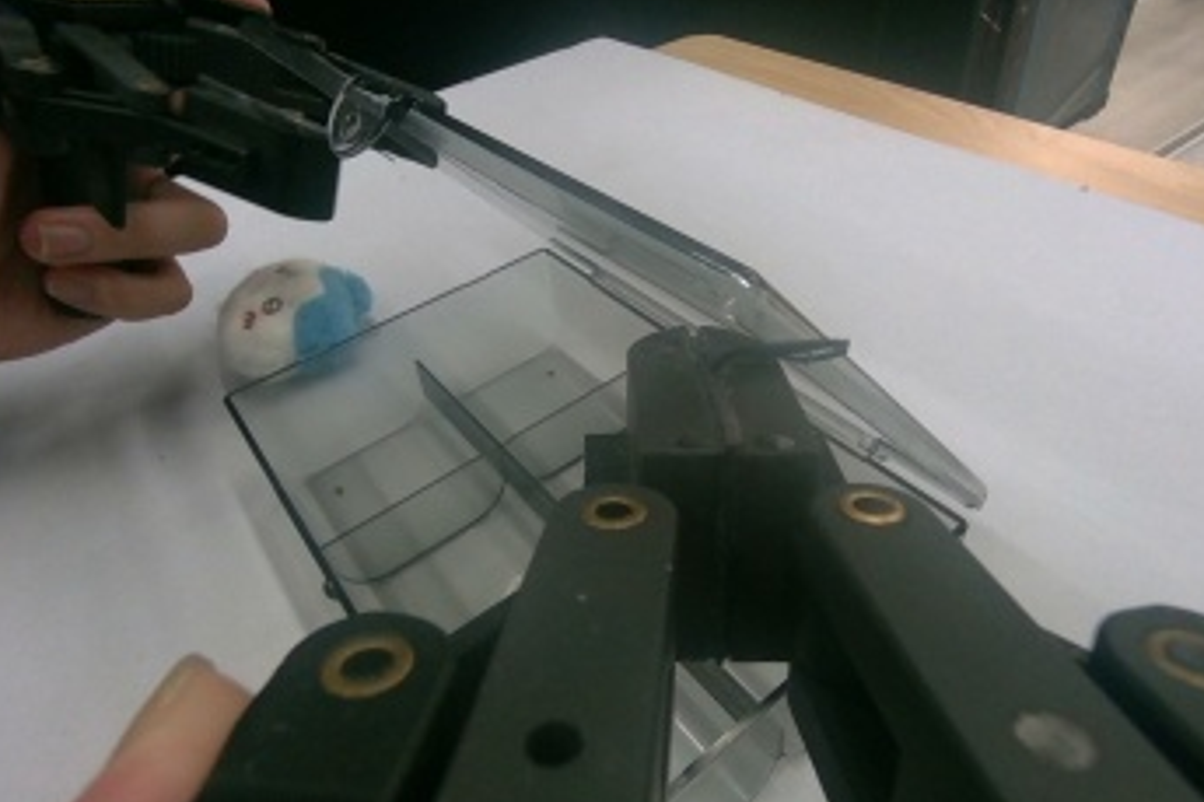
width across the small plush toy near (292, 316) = 62 mm.
